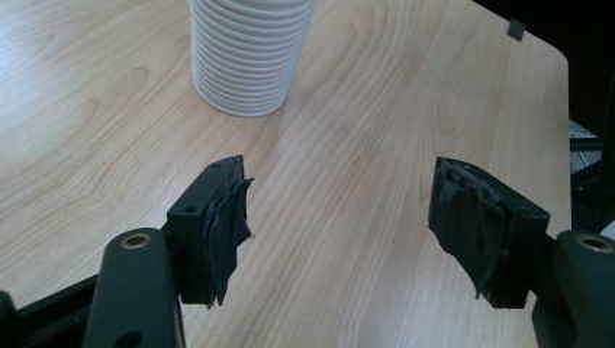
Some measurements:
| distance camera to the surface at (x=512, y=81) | 35 centimetres |
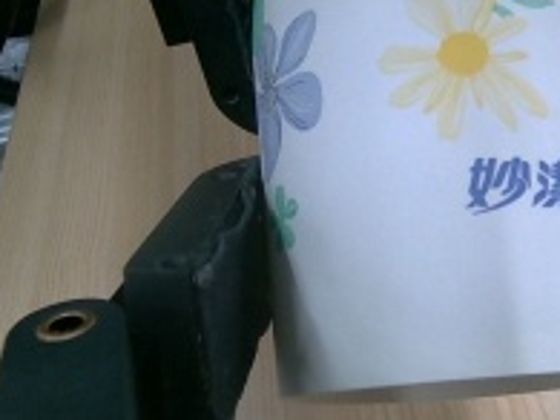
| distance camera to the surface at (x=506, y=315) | 6 centimetres |
